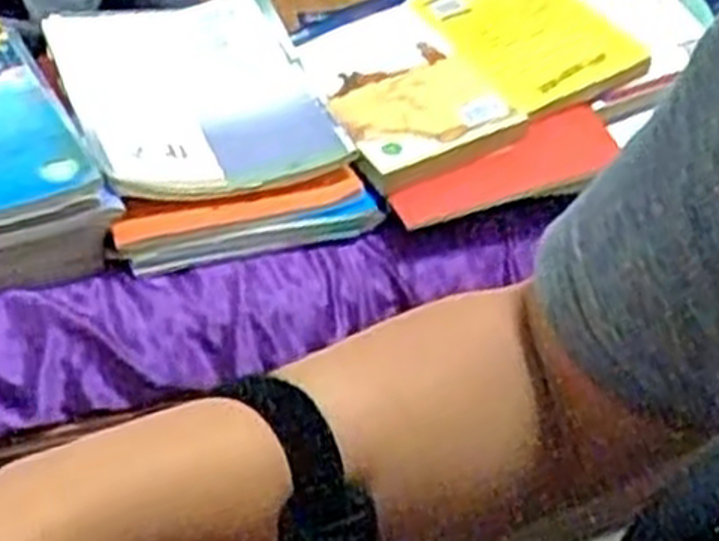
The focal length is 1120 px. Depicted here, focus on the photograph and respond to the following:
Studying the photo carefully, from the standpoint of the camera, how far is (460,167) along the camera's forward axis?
3.203 ft

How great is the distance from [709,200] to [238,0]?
0.844m

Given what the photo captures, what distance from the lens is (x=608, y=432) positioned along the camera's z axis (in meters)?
0.419

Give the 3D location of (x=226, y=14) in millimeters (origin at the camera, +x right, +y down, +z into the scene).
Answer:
(-134, -259, 1120)

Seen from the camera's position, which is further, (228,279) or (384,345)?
(228,279)

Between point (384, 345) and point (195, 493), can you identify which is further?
point (384, 345)

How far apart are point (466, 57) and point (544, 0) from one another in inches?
5.02

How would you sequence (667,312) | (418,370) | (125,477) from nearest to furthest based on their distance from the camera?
1. (125,477)
2. (667,312)
3. (418,370)

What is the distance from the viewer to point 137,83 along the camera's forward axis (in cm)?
101.7

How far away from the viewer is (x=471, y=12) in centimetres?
110.8

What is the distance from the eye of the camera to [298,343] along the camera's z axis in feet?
3.007

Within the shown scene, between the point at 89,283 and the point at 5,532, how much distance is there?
0.587 metres

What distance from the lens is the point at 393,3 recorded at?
1.142 m

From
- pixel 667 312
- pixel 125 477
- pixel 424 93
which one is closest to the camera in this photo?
pixel 125 477

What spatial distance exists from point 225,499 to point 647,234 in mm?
166

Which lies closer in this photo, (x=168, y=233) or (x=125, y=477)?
(x=125, y=477)

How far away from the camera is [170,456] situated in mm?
353

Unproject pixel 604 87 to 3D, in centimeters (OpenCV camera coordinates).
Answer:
(22.5, -16.9, 103.4)

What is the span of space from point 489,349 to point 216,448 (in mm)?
124

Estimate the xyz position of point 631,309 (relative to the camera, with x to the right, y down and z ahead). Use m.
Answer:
(0.094, 0.013, 0.391)

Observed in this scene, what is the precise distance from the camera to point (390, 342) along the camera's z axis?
0.434 meters

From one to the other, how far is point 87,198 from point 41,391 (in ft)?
0.493

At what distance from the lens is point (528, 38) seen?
3.540 feet
